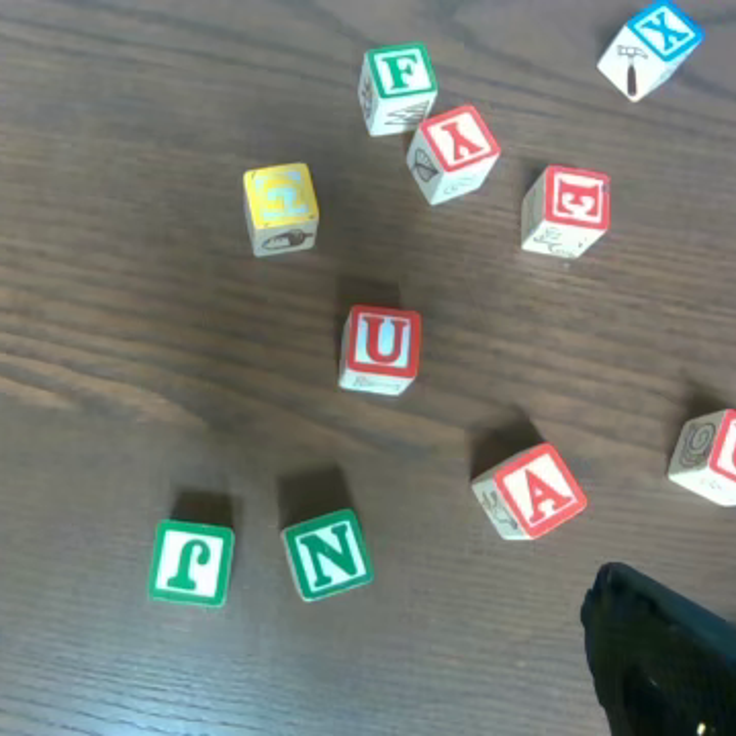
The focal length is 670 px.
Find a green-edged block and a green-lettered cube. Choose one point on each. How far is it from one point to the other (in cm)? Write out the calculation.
Green-edged block: at (330, 559), depth ≈ 25.9 cm
Green-lettered cube: at (397, 74), depth ≈ 32.2 cm
Difference across the image ≈ 22.1 cm
Depth difference = 32.2 − 25.9 = 6.3 cm
Total distance = √(difference across the image² + depth difference²) = √(22.1² + 6.3²) = 23.0 cm
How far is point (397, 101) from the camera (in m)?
0.32
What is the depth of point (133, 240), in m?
0.33
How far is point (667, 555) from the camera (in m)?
0.29
